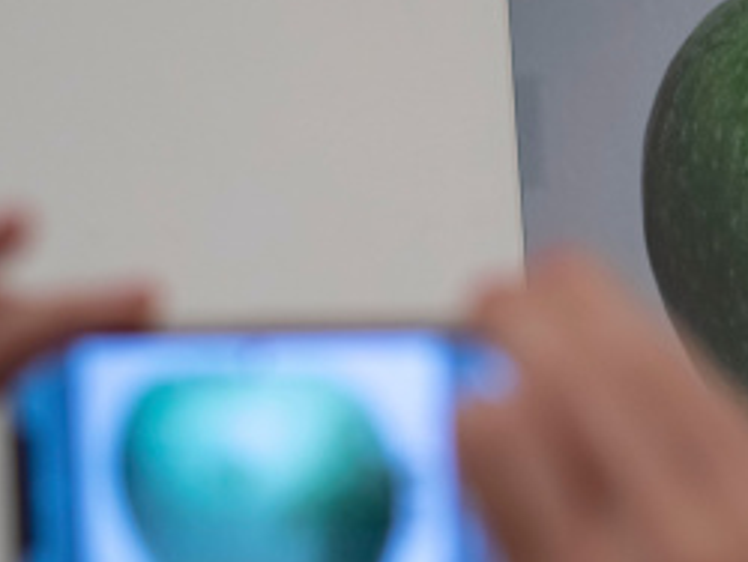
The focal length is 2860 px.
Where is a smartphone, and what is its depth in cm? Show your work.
Position in the image: (255, 494)
Edges: (16, 470), (477, 518)
Size in pixels = sqrt((477 - 16)^2 + (518 - 470)^2) = 463 px
Physical size ≈ 10.6 cm
Depth = focal length * physical size / size in pixels = 2860 * 10.6 / 463 = 65.5 cm
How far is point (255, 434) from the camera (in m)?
0.655
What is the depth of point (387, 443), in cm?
65.4
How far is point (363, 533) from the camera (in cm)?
64.9
